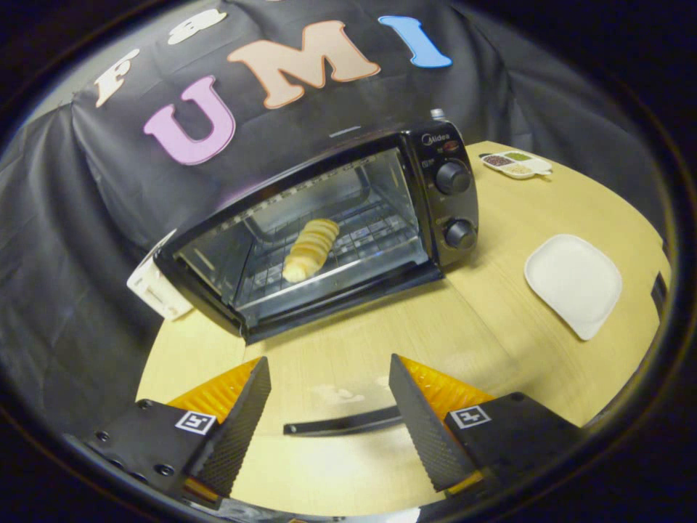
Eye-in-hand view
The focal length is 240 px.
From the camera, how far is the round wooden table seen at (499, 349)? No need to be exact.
In camera coordinates, the round wooden table seen at (499, 349) has a depth of 19 centimetres.
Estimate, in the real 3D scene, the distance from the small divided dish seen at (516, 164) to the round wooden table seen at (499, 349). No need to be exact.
The straight-line distance between the small divided dish seen at (516, 164) and the round wooden table seen at (499, 349) is 52 centimetres.
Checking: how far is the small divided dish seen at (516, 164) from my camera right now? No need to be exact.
The small divided dish seen at (516, 164) lies at roughly 43 centimetres from the camera.
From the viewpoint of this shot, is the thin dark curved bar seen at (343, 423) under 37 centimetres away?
Yes
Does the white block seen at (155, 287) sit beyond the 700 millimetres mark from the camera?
No
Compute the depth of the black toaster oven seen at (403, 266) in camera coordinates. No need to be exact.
The range from the camera to the black toaster oven seen at (403, 266) is 27 centimetres.
